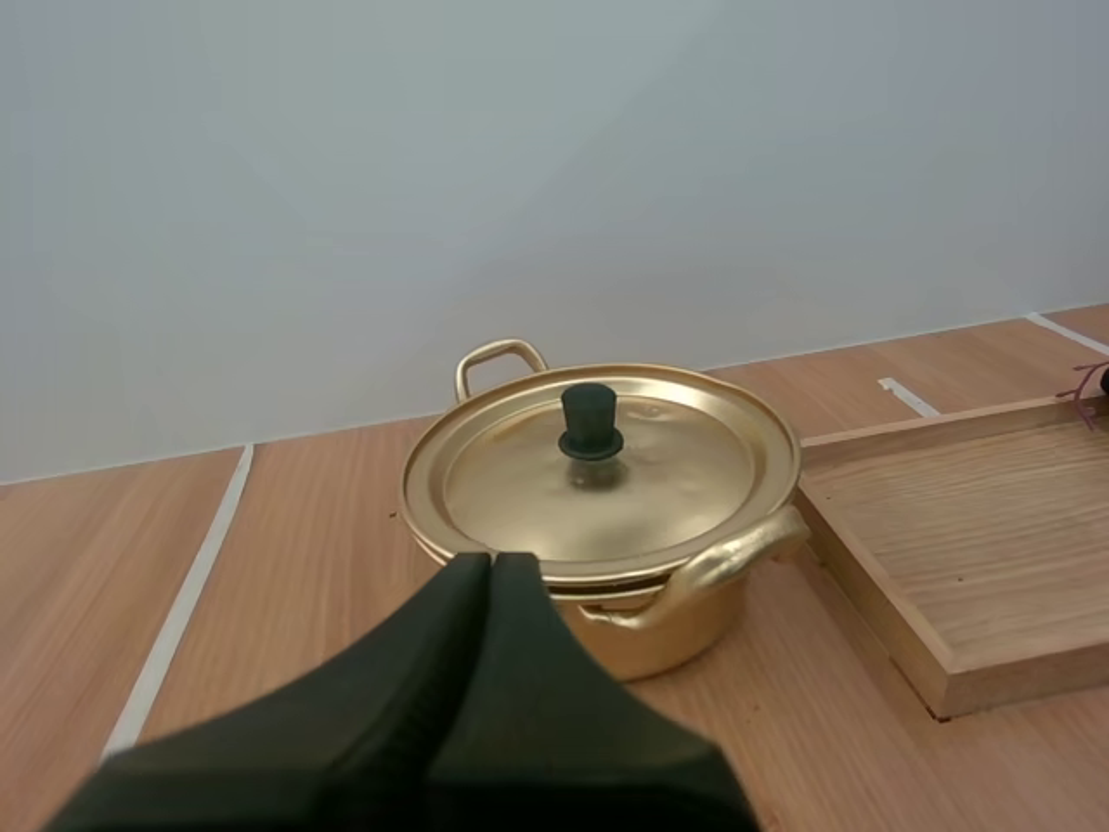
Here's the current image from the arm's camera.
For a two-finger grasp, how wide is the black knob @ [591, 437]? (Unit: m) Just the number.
0.020
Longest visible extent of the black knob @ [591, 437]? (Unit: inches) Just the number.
1.3
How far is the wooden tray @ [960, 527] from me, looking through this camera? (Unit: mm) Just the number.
325
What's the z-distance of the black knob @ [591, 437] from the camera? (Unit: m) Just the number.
0.284
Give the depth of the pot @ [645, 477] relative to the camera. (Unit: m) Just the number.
0.274
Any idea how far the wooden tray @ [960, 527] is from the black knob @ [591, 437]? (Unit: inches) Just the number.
7.5
